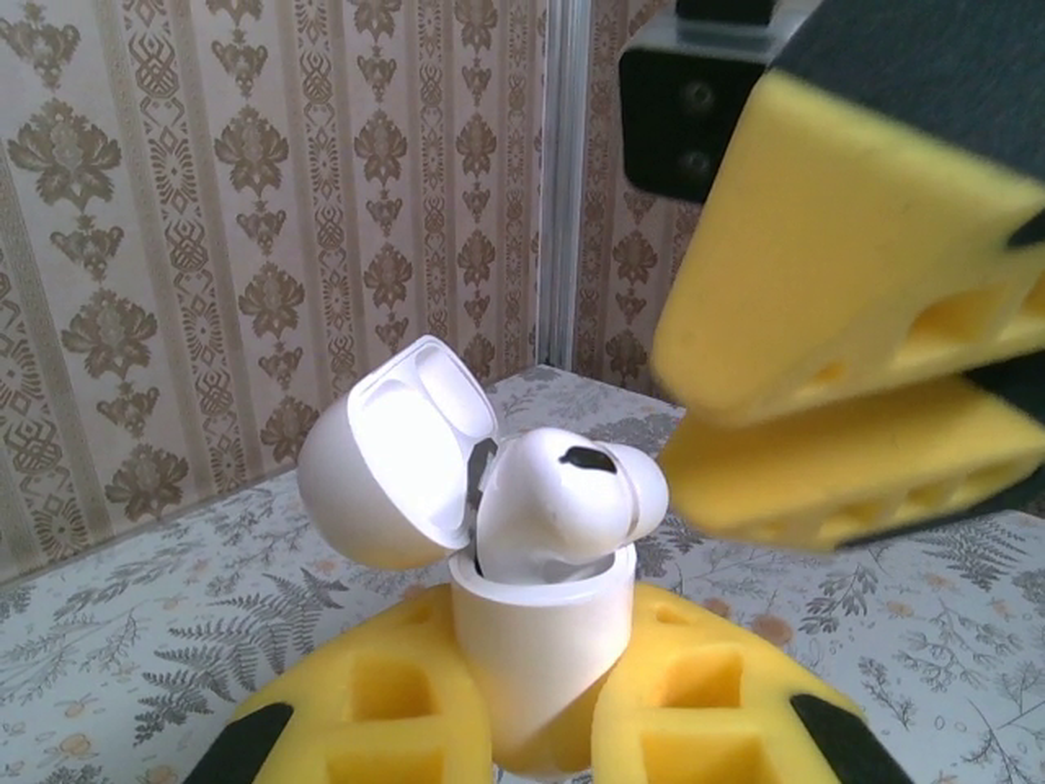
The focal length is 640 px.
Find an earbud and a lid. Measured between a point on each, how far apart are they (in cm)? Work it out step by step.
Earbud: pixel (567, 498), depth ≈ 6.3 cm
Lid: pixel (382, 464), depth ≈ 6.2 cm
Gap across the image ≈ 1.8 cm
Depth gap = 6.3 − 6.2 = 0.1 cm
Straight-line distance = √(gap across the image² + depth gap²) = √(1.8² + 0.1²) = 1.8 cm
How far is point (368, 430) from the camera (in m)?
0.06
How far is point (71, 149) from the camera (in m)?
0.46
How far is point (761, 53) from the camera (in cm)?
13.6
